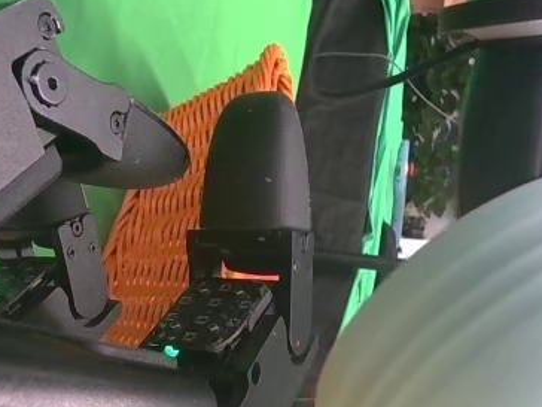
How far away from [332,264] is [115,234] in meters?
0.698

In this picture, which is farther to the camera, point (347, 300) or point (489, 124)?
point (347, 300)

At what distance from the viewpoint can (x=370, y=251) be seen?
1.023 m

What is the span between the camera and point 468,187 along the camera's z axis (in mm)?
278

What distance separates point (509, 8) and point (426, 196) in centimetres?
419.6

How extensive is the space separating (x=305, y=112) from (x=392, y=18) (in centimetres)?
27.8

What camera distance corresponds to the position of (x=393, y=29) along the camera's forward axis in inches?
47.58

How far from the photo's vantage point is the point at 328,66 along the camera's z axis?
45.94 inches

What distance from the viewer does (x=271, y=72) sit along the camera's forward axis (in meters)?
0.349

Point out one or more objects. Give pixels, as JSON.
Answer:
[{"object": "bowl", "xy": [515, 374]}]

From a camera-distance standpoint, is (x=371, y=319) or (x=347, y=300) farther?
(x=347, y=300)

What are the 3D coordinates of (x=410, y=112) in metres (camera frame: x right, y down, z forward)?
(1.001, -0.651, 4.366)

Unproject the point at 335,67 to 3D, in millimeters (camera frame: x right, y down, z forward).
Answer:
(123, -261, 1163)

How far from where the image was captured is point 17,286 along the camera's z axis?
0.514ft

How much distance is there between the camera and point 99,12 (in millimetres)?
312

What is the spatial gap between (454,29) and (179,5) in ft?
0.702

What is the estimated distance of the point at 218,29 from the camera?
1.628 ft
